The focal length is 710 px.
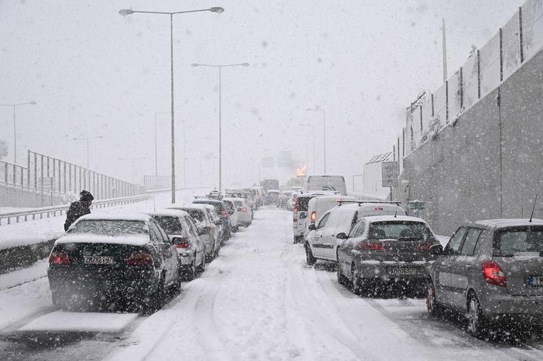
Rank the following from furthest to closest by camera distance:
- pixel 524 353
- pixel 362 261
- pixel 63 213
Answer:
pixel 63 213 → pixel 362 261 → pixel 524 353

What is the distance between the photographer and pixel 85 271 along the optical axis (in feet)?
32.6

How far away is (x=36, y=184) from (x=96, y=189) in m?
12.3

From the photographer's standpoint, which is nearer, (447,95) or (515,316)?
(515,316)

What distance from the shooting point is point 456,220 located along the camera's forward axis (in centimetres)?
2362

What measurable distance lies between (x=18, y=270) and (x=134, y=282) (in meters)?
4.14

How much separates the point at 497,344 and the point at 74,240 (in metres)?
5.87

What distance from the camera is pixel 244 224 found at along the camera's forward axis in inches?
1410

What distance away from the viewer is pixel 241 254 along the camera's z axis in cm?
2094

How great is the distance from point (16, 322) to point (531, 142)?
11.6 metres

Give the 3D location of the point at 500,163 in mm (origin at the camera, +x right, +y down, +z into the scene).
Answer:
(5938, -431, 18516)

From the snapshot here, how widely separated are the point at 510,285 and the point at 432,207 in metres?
19.6

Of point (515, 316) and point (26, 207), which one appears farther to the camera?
point (26, 207)

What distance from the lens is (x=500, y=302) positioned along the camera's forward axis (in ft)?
26.1

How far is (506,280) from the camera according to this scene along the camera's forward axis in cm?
801

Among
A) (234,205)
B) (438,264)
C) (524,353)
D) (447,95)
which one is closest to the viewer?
(524,353)

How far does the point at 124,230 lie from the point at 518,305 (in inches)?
231

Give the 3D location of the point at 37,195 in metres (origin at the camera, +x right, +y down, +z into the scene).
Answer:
(-15.79, 1.03, 48.25)

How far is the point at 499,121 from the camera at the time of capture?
18.5m

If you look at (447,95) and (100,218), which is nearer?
(100,218)

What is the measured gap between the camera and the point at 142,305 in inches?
413

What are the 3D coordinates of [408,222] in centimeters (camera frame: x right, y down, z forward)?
(246, 75, 1278)

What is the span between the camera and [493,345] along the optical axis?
314 inches
